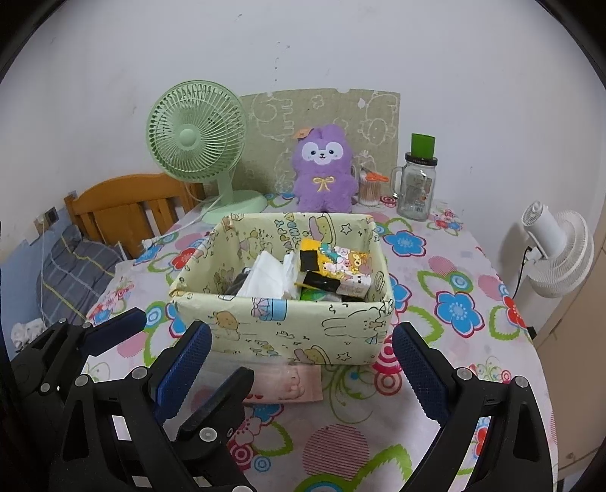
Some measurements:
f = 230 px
I'm checking: the spot at pixel (329,267) further than 40 cm from the camera? True or false?
false
I'm checking: the spot at pixel (375,111) further than 90 cm from the camera? True or false?
false
I'm checking: the spot at pixel (126,251) further than 130 cm from the camera? True or false?
false
I'm checking: the spot at pixel (273,385) further than 50 cm from the camera? True or false?
false
I'm checking: the spot at pixel (352,189) further than 100 cm from the camera? True or false?
false
I'm checking: the spot at pixel (154,127) further than 15 cm from the camera? True or false?
true
Kindly provide the distance between the spot at pixel (117,317) and the spot at pixel (352,189). Round it.
48 cm
